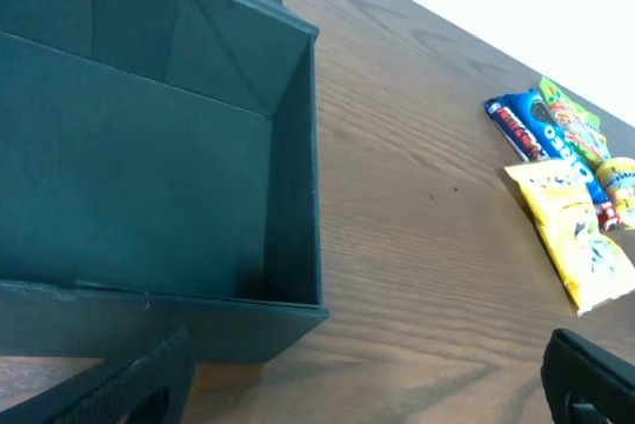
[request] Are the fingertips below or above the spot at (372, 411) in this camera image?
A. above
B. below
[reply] A
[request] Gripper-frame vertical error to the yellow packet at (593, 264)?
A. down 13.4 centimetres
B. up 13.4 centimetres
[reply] A
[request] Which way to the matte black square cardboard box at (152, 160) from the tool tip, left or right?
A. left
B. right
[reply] A
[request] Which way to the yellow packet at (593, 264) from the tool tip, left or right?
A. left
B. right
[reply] B
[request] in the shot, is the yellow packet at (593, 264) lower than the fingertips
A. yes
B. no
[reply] B
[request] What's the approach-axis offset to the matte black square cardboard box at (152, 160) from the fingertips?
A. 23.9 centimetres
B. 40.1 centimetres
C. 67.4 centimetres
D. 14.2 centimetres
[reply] D
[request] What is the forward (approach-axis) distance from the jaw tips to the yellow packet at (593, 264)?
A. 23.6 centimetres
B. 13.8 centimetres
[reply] A
